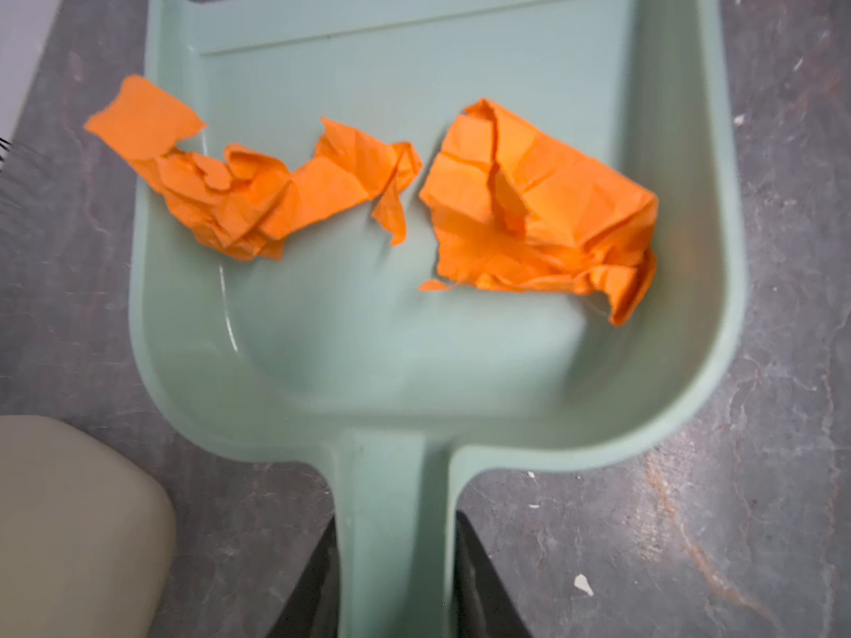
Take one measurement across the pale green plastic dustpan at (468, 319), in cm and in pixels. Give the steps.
Actual size ≈ 13.8 cm
Edges: (131, 319), (741, 319)
Apparent size = 741 - 131 = 610 px
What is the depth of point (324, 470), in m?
0.078
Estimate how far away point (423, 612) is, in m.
0.072
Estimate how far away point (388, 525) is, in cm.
7.7
